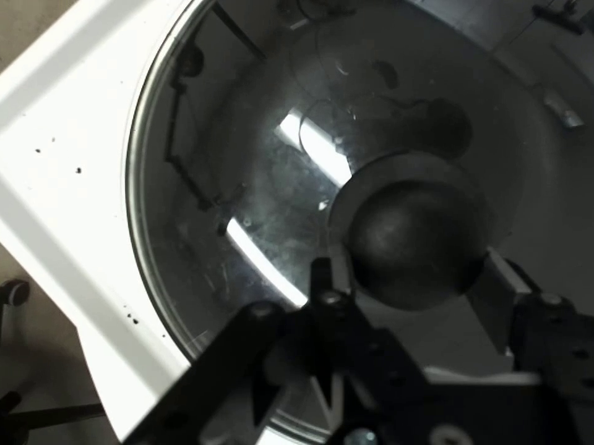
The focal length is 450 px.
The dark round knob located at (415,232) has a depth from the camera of 0.146 m.
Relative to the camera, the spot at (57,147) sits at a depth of 0.333 m.
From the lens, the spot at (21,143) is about 0.336 m away.
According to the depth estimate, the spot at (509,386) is 0.094 m from the camera.
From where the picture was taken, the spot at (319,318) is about 0.119 m away.
